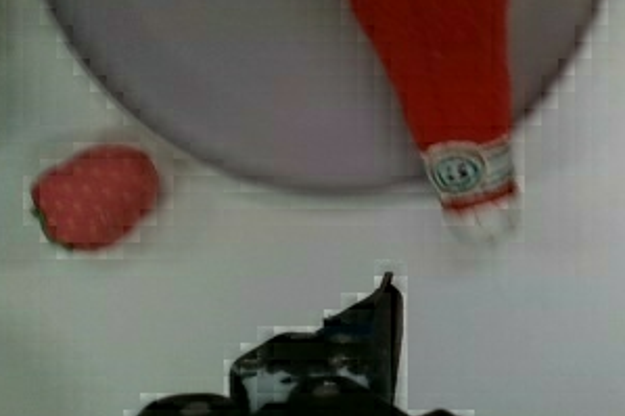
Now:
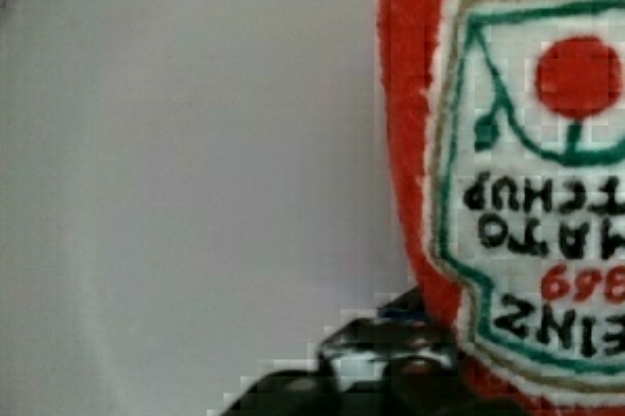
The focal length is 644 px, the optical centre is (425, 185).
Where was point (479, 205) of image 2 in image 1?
out of view
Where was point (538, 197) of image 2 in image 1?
out of view
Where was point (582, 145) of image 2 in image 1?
out of view
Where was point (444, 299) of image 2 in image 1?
moved
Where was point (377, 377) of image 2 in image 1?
on the gripper
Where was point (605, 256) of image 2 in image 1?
out of view
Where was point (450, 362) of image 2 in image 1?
on the gripper
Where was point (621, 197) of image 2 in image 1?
out of view
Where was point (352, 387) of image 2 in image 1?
on the gripper
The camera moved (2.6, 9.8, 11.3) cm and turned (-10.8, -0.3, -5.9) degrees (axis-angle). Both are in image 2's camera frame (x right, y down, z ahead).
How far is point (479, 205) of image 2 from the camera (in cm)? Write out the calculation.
Match in image 1: out of view, so can't triangulate
Depth by eye ≈ 12.4 cm
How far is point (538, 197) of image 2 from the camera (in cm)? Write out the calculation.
Match in image 1: out of view, so can't triangulate
Depth by eye ≈ 12.3 cm
